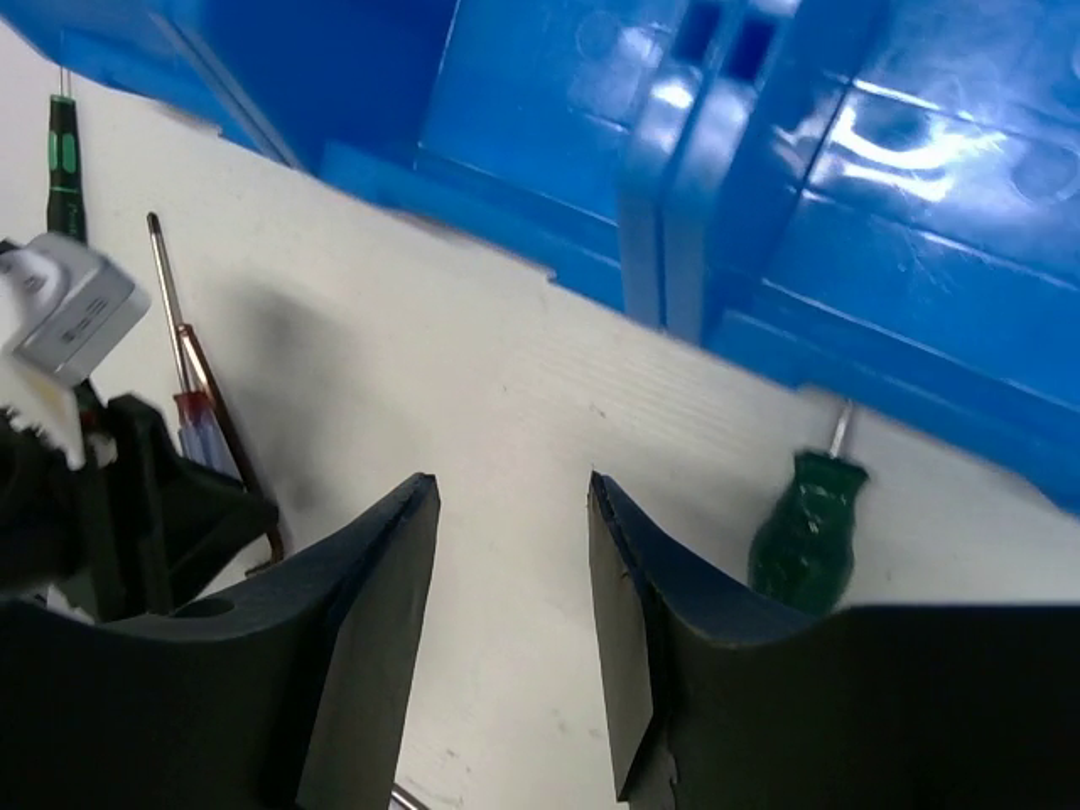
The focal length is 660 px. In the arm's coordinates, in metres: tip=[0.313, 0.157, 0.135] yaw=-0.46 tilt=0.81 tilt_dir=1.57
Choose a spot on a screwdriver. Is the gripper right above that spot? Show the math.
Screwdriver: at (800, 552)
Going straight down, the gripper lands at: (658, 406)
Gap right in the image ≈ 0.057 m
Gap up in the image ≈ -0.041 m
Image right, in the arm's axes = (cos(yaw), sin(yaw)) = (cos(-0.46), sin(-0.46)) = (0.896, -0.444)
Image up, in the arm's axes = (-sin(yaw), cos(yaw)) = (0.444, 0.896)
Move = gap right · image right + gap up · image up = 0.057 · (0.896, -0.444) + (-0.041) · (0.444, 0.896) = (0.033, -0.062) m
Goal = tip + move = (0.313, 0.157) + (0.033, -0.062) = (0.346, 0.095) m
Distance to move = √(0.033² + (-0.062)²) = 0.070 m
Lined up (within 0.02 m)? 0.070 ≥ 0.02, so no
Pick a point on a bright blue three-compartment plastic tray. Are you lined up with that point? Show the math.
Bright blue three-compartment plastic tray: at (822, 189)
Going straight down, the gripper lands at: (658, 406)
Gap right in the image ≈ 0.054 m
Gap up in the image ≈ 0.078 m
Image right, in the arm's axes = (cos(yaw), sin(yaw)) = (cos(-0.46), sin(-0.46)) = (0.896, -0.444)
Image up, in the arm's axes = (-sin(yaw), cos(yaw)) = (0.444, 0.896)
Move = gap right · image right + gap up · image up = 0.054 · (0.896, -0.444) + 0.078 · (0.444, 0.896) = (0.083, 0.046) m
Goal = tip + move = (0.313, 0.157) + (0.083, 0.046) = (0.396, 0.203) m
Distance to move = √(0.083² + 0.046²) = 0.095 m
Lined up (within 0.02 m)? 0.095 ≥ 0.02, so no
